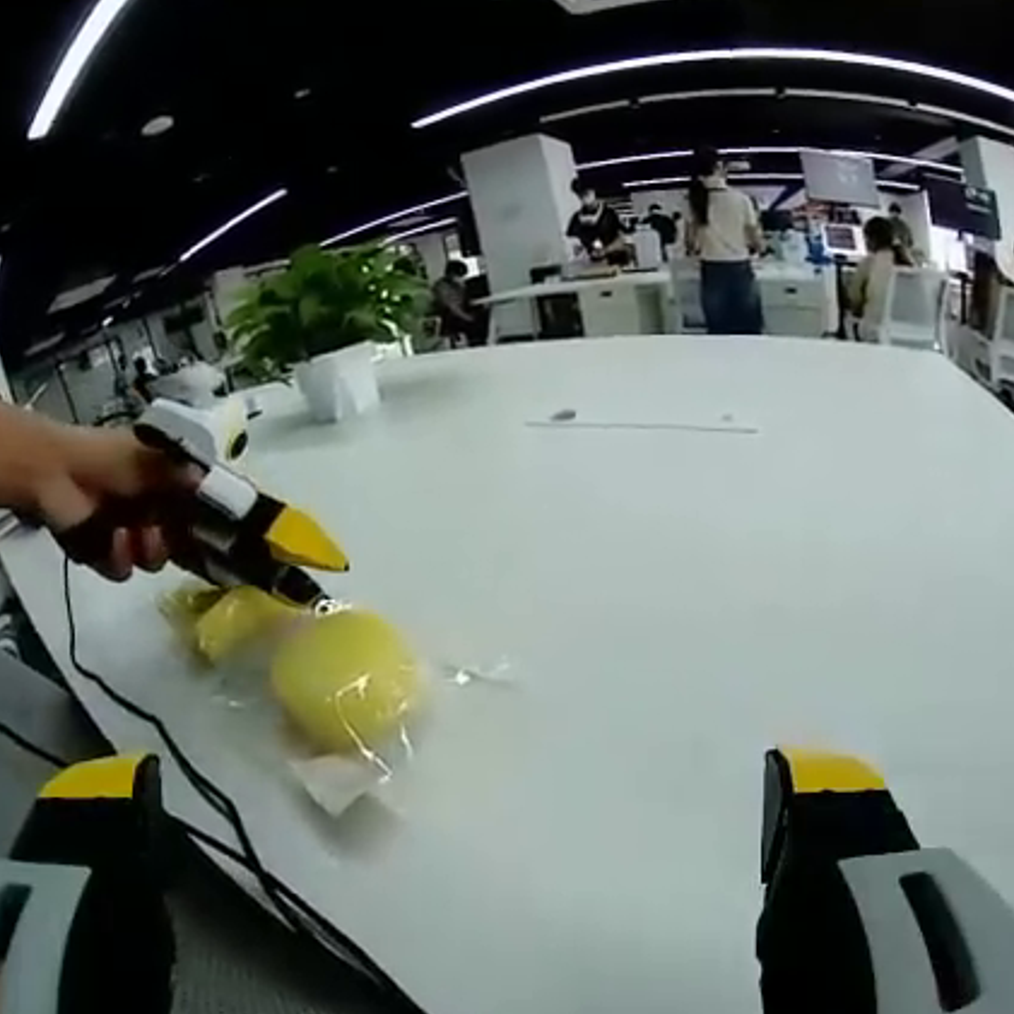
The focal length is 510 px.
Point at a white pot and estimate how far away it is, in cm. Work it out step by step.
Location: (340, 388)
Edge pixels: (304, 397), (375, 373)
Span in the image = √((375 - 304)² + (397 - 373)²) = 75 px
True span ≈ 13.7 cm
Distance = focal length · true span / span in the image = 510 · 13.7 / 75 = 93.2 cm
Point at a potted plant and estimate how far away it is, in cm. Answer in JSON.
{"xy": [311, 319], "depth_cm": 74.6}
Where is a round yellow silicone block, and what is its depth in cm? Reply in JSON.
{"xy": [350, 680], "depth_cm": 24.0}
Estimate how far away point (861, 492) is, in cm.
33.8
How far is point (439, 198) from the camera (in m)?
5.151
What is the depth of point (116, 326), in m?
4.956
